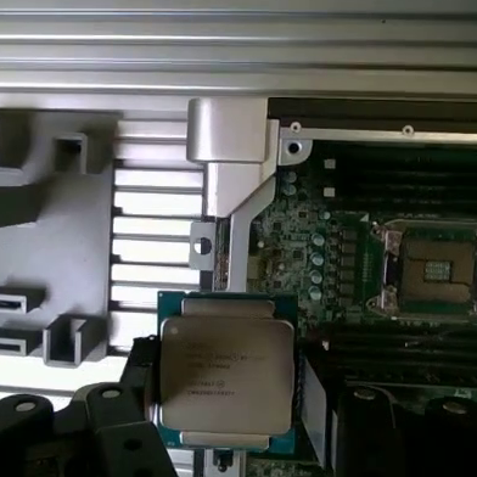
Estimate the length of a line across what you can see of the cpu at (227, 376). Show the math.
True span ≈ 4.4 cm
Edge pixels: (227, 449), (229, 293)
Span in the image = √((229 − 227)² + (449 − 293)²) = 156 px
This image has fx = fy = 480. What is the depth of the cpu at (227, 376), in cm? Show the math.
Depth = focal length × true span / span in the image = 480 × 4.4 / 156 = 13.5 cm
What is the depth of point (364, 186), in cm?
36.0
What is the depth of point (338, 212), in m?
0.36
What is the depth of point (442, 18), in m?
0.37
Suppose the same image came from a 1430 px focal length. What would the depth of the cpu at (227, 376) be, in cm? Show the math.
Depth = focal length × true span / span in the image = 1430 × 4.4 / 156 = 40.3 cm
